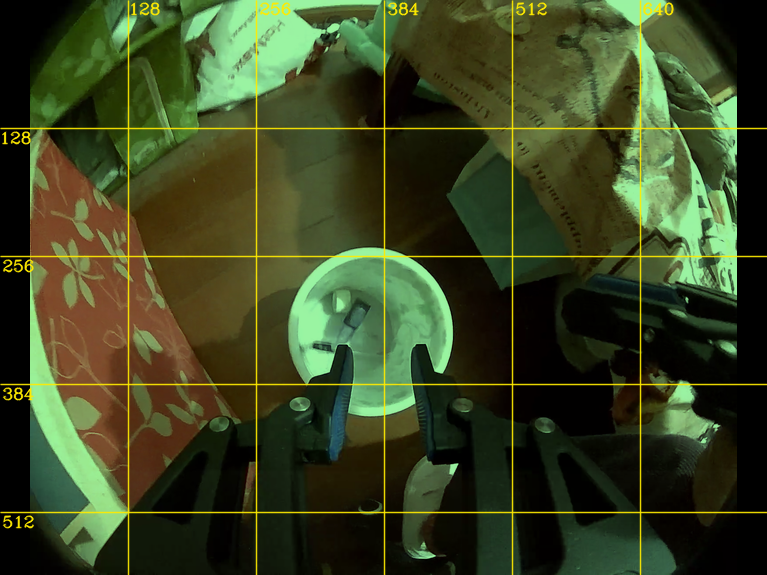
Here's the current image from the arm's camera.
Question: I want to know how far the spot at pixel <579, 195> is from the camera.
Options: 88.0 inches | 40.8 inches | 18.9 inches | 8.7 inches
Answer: 8.7 inches

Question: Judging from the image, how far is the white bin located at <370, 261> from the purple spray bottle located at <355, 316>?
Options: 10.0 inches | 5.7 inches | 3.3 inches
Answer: 5.7 inches

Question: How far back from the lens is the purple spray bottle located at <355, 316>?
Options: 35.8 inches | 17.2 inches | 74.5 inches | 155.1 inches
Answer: 17.2 inches

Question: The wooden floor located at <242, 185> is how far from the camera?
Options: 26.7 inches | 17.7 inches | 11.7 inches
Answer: 17.7 inches

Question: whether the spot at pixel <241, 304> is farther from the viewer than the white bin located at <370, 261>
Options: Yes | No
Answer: Yes

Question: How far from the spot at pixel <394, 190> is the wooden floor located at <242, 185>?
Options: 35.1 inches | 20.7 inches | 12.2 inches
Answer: 12.2 inches

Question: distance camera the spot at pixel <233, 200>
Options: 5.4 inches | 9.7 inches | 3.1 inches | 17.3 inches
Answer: 17.3 inches

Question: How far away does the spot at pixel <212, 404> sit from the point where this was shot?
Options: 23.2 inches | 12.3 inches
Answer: 12.3 inches

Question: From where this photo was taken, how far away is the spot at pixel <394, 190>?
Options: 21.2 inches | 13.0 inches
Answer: 21.2 inches

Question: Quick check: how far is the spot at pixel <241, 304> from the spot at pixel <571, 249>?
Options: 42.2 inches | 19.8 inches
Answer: 19.8 inches

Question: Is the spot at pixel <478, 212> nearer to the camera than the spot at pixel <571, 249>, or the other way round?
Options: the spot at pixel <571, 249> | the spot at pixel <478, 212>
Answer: the spot at pixel <571, 249>

